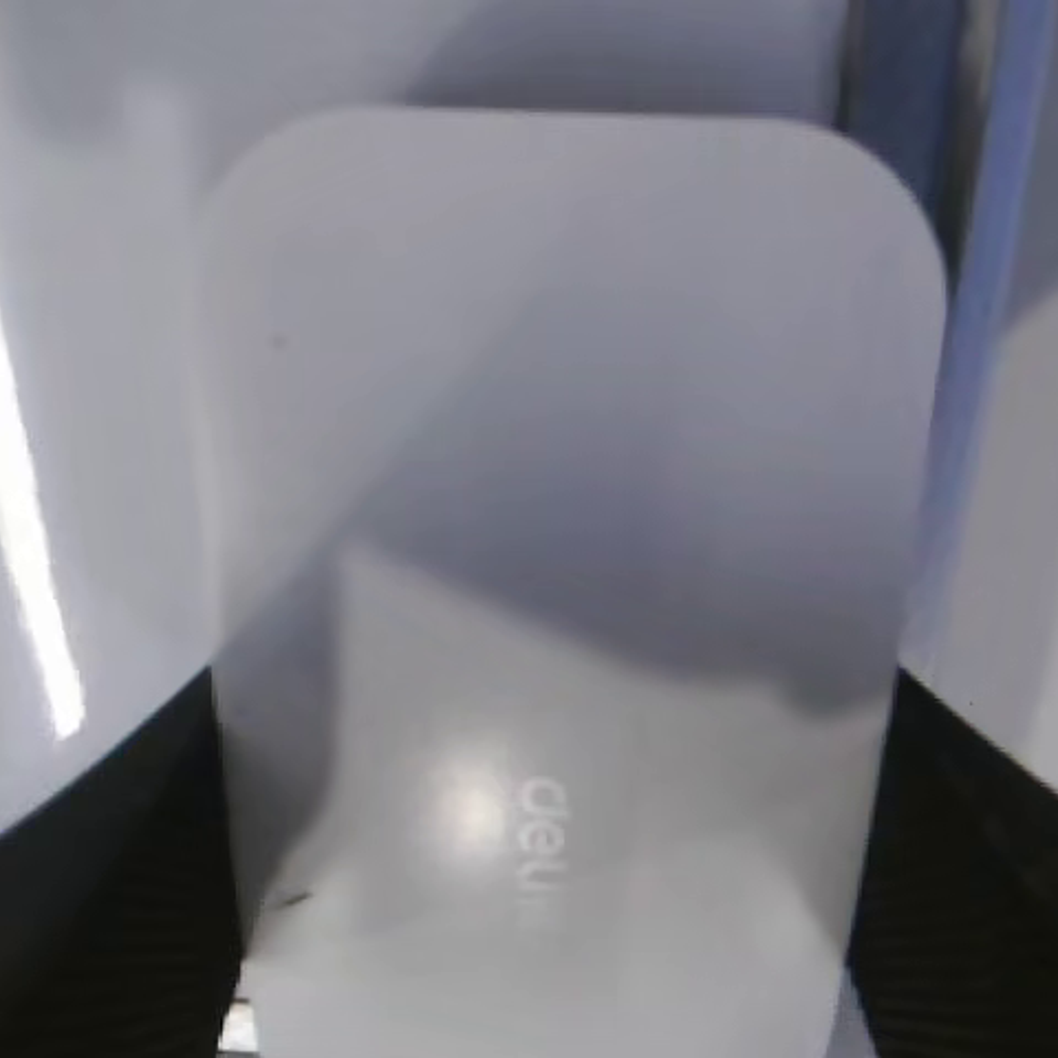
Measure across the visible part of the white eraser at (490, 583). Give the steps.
Physical span ≈ 5.7 cm
Endpoints: (245, 583), (907, 583)
Span in the image = 907 − 245 = 662 px
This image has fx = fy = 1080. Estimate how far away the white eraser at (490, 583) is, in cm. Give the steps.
Distance = focal length × physical span / span in the image = 1080 × 5.7 / 662 = 9.3 cm
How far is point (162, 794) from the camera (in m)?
0.088
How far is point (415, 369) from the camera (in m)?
0.088
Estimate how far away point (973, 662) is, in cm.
15.6
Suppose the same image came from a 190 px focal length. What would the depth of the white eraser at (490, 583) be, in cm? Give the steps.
Distance = focal length × physical span / span in the image = 190 × 5.7 / 662 = 1.6 cm
